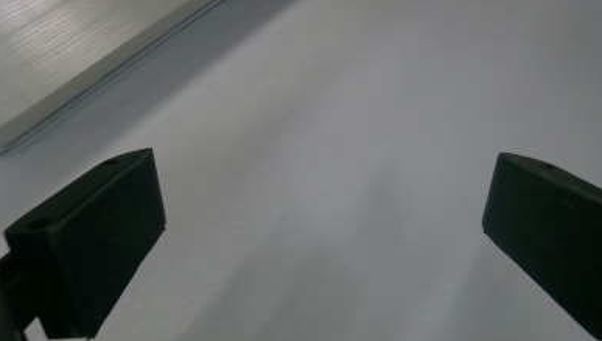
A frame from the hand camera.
1. distance from camera to pixel (375, 302)?
Pixel (375, 302) has a depth from the camera of 5.1 inches.
2. If I'm looking through this camera, how far away is pixel (162, 101)?
Pixel (162, 101) lies at roughly 7.3 inches from the camera.
3. What is the depth value of pixel (385, 279)?
Judging by eye, pixel (385, 279) is 5.3 inches from the camera.
